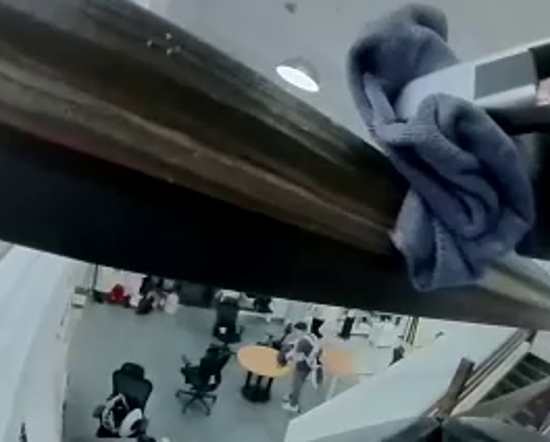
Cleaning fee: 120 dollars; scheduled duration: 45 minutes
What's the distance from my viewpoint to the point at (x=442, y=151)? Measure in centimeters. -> 12.5
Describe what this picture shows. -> A blue-grey cloth is held against a dark rail high above a room with office chairs, tables and a person.
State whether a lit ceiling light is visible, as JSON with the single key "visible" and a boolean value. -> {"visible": true}
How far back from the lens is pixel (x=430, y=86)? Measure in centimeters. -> 14.3
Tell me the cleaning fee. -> The cleaning fee is 120 dollars.
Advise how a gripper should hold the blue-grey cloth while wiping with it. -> Grip a thick, bunched part of the cloth firmly so it doesn't slip and fall to the floor below.
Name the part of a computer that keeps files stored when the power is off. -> The storage drive (SSD or hard disk)
